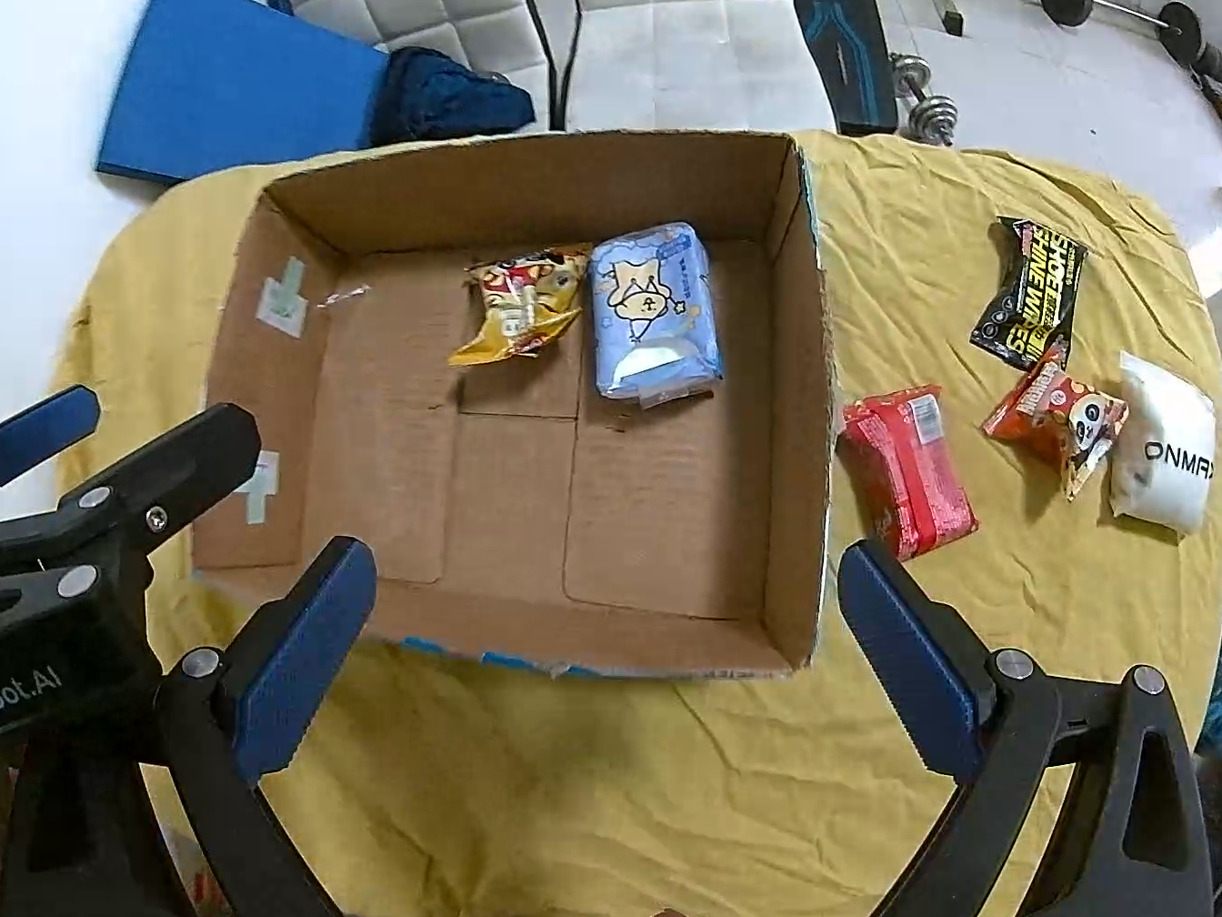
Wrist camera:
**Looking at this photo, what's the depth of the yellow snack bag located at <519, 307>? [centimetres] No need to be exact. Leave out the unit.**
32

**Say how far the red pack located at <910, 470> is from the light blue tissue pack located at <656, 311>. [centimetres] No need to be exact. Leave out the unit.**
17

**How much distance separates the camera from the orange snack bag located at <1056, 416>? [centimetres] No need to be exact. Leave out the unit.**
26

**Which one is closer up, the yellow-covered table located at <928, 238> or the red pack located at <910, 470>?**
red pack

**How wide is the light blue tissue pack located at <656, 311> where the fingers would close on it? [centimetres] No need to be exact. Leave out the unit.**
7

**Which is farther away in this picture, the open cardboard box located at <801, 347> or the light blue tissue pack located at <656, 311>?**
light blue tissue pack

